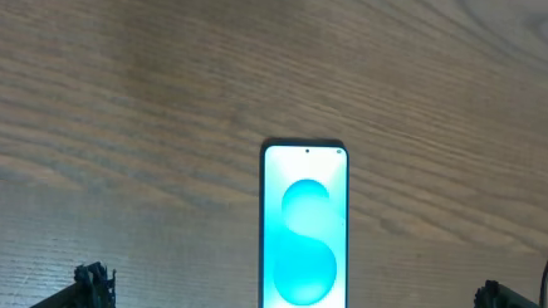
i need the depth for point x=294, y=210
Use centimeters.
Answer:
32.7 centimeters
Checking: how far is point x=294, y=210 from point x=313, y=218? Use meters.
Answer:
0.018 meters
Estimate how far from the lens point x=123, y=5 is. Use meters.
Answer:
0.300 meters
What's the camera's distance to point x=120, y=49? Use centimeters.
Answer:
29.8 centimeters
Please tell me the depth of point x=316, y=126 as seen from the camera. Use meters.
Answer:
0.345 meters
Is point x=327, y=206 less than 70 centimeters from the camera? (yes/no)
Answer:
yes
